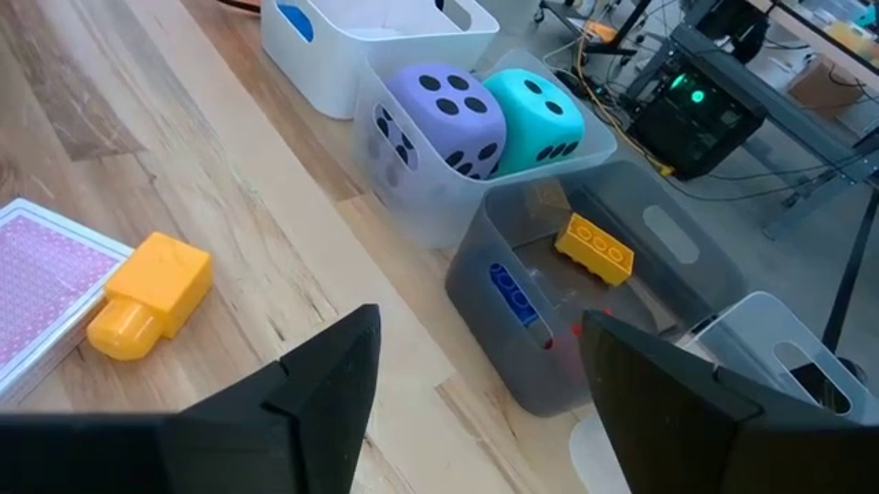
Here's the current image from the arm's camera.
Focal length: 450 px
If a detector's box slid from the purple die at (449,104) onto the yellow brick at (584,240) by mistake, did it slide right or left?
right
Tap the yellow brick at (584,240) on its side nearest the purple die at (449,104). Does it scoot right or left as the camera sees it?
right
